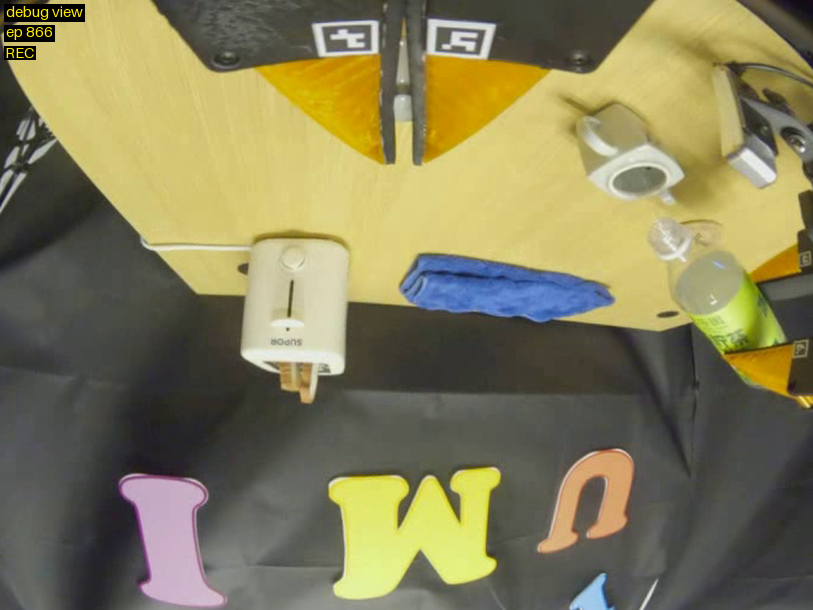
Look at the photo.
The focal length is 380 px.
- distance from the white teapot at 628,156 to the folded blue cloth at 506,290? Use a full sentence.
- The direct distance between the white teapot at 628,156 and the folded blue cloth at 506,290 works out to 15.2 inches.
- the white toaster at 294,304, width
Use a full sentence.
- From the image, the width of the white toaster at 294,304 is estimated at 4.7 inches.
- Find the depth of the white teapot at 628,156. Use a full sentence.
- Seen from the camera, the white teapot at 628,156 lies at a depth of 7.1 inches.
